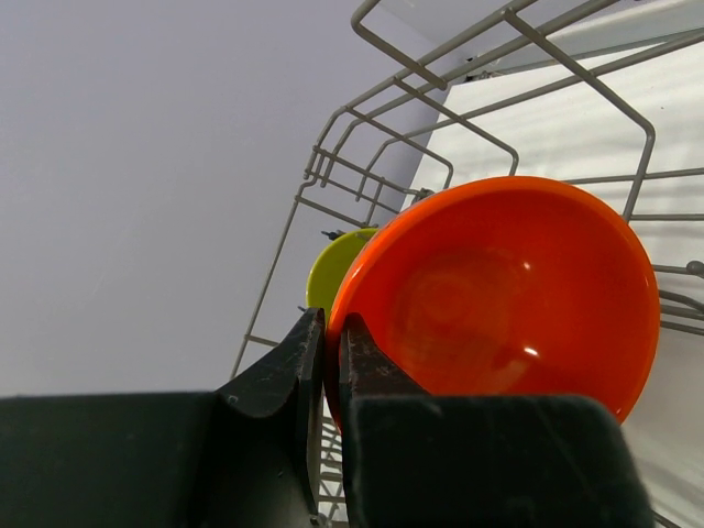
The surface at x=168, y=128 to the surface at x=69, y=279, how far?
8.1 in.

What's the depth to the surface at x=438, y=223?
6.0 in.

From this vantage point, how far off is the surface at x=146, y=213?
19.4 in.

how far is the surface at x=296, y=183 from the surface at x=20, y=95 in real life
11.5 in.

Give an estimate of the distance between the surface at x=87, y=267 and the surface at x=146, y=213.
3.6 in.

